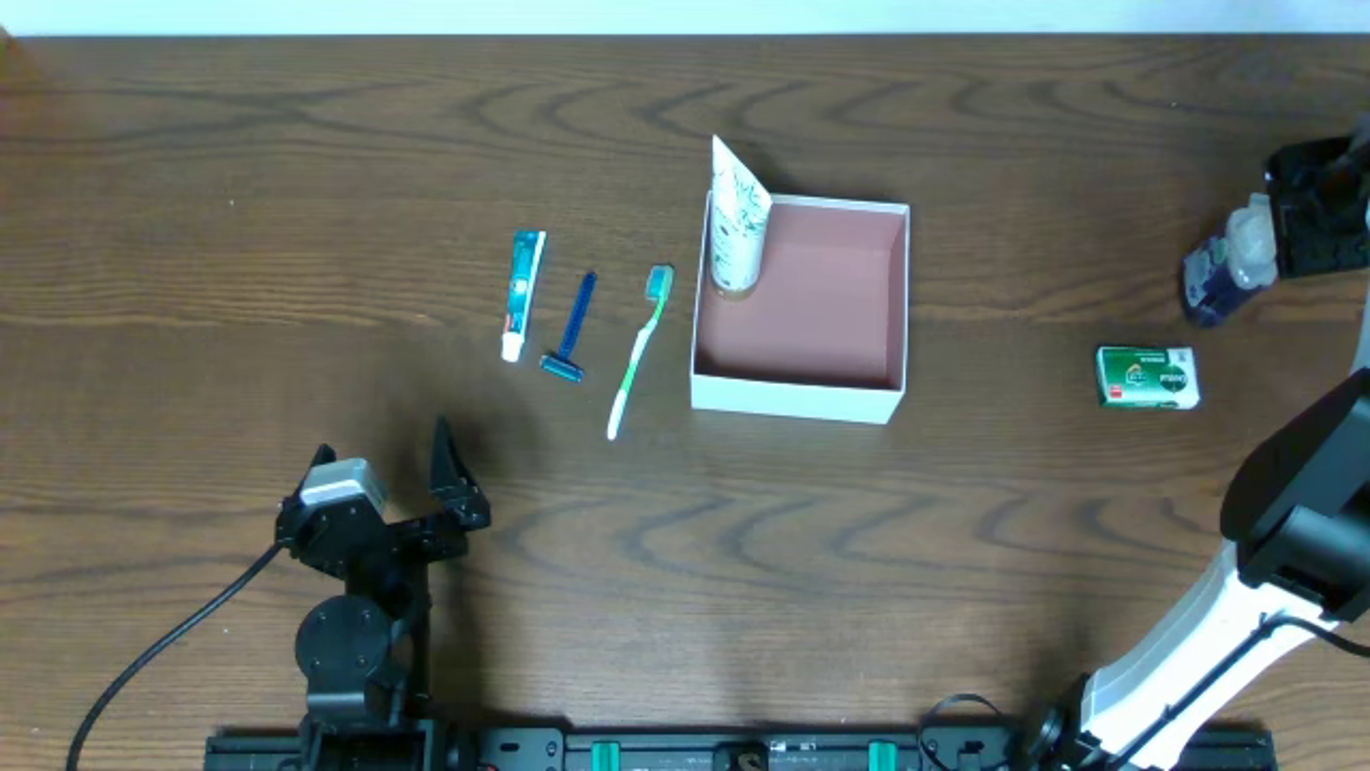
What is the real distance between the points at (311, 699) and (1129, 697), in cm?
51.7
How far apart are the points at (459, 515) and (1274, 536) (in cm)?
52.1
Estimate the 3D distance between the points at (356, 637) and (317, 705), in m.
0.043
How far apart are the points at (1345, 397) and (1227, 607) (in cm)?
14.8
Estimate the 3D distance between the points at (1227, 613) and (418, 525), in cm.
51.7
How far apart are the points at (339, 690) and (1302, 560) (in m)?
0.546
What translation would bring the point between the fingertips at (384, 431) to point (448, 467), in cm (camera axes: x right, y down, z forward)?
6.3, 2.4, -5.3
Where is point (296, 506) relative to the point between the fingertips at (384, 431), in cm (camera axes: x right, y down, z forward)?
-4.9, 5.2, -4.9
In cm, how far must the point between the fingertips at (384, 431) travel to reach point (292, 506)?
8.8
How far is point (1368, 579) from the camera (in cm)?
51.4
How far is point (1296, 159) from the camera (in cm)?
75.6
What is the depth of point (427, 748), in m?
0.639
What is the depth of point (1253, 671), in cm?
58.5
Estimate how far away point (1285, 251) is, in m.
0.774
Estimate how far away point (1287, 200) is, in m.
0.757
